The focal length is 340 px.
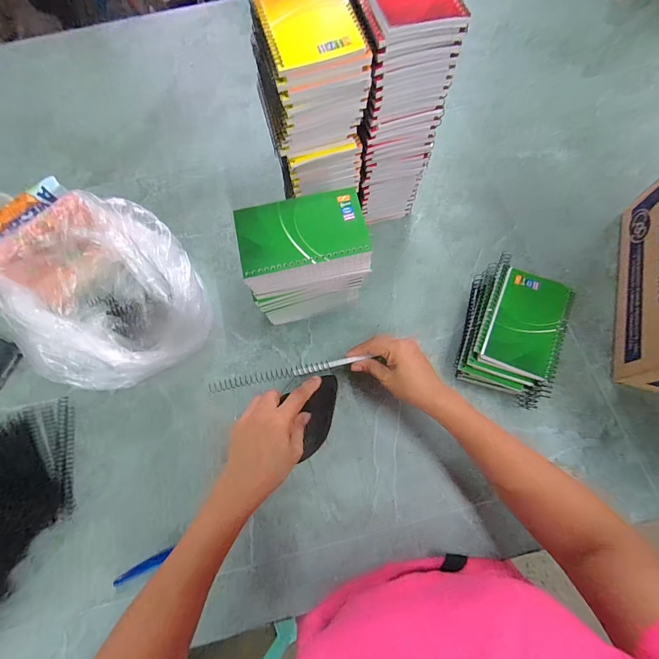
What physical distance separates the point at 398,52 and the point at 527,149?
420 millimetres

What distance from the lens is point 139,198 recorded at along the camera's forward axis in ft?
2.062

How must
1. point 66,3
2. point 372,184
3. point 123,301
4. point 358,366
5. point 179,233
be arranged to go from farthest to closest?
point 66,3 → point 179,233 → point 123,301 → point 372,184 → point 358,366

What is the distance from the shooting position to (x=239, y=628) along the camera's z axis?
40.1 centimetres

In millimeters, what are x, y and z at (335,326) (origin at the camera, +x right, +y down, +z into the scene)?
(9, -3, 517)

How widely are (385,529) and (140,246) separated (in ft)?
1.732

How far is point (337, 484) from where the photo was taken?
44.8cm

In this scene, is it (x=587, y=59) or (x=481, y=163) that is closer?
(x=481, y=163)

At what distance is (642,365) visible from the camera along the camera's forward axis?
1.403 feet

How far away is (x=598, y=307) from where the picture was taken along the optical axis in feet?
1.635

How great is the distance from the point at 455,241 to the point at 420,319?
0.505ft

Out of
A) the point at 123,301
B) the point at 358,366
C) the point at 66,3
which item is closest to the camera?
the point at 358,366

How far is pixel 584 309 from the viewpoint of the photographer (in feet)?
1.633

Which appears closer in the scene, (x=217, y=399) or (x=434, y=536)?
(x=434, y=536)

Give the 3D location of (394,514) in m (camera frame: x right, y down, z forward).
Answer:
(0.084, 0.238, 0.432)

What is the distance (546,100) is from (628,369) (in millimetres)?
548

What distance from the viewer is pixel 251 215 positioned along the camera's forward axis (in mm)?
351

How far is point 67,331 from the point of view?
1.459 ft

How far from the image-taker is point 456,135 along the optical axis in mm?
640

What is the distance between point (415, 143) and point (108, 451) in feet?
1.938

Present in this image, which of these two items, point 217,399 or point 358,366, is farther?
point 217,399

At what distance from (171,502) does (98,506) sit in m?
0.100

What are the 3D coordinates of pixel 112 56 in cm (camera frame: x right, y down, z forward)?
(-48.2, -60.5, 76.5)
